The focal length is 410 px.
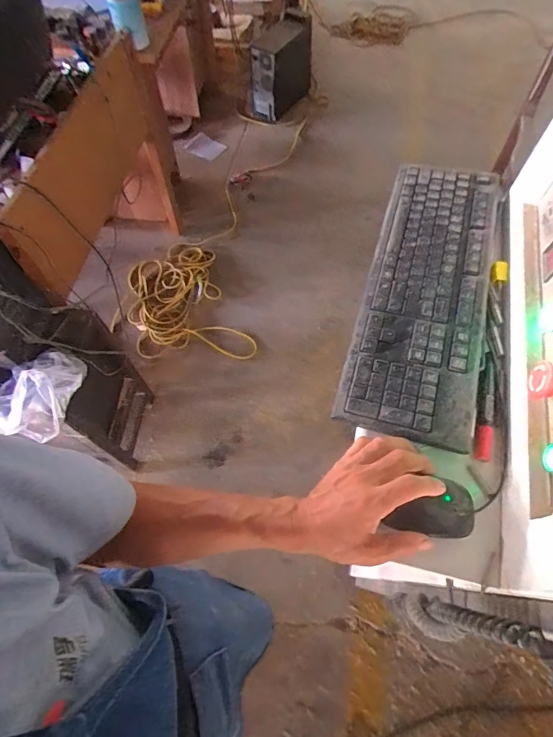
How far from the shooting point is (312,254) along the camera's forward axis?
2051 mm

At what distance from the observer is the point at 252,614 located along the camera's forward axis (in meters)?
0.695

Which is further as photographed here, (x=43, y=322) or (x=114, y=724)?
(x=43, y=322)

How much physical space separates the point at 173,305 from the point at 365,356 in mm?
1478

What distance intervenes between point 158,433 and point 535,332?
1.362m

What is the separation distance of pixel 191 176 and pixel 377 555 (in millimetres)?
2487

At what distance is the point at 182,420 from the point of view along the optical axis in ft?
5.258

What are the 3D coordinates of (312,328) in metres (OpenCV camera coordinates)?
(0.158, -0.175, 1.781)

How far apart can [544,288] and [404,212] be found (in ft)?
0.743

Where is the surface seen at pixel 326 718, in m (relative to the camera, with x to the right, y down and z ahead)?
(0.143, 1.009, 1.173)

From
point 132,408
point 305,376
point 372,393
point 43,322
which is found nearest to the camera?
point 372,393

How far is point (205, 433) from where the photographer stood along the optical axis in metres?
1.576

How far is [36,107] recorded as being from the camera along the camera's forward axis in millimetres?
1153

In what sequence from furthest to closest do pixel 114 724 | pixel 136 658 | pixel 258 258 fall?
pixel 258 258
pixel 136 658
pixel 114 724

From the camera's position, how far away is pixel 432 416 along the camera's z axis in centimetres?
45.5

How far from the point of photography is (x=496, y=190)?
61.4 cm

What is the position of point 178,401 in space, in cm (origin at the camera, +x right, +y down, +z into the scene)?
(-39.5, 13.5, 164.6)

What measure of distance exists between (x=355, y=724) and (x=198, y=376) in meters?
1.251

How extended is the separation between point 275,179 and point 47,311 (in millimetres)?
1692

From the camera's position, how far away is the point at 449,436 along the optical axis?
443mm

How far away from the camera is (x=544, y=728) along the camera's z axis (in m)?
1.167

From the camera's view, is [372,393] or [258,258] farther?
[258,258]

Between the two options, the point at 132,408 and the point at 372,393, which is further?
the point at 132,408
